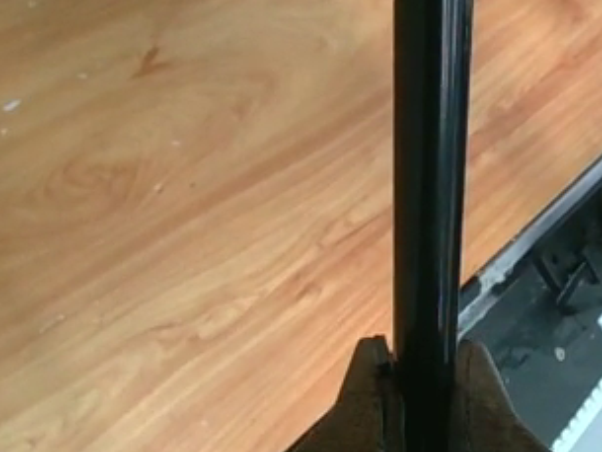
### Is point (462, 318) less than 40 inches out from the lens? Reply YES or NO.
YES.

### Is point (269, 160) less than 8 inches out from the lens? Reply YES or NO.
NO.

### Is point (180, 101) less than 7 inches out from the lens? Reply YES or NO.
NO.

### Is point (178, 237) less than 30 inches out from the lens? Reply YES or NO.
YES.

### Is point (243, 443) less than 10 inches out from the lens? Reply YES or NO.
NO.

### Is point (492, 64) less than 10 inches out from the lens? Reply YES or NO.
NO.

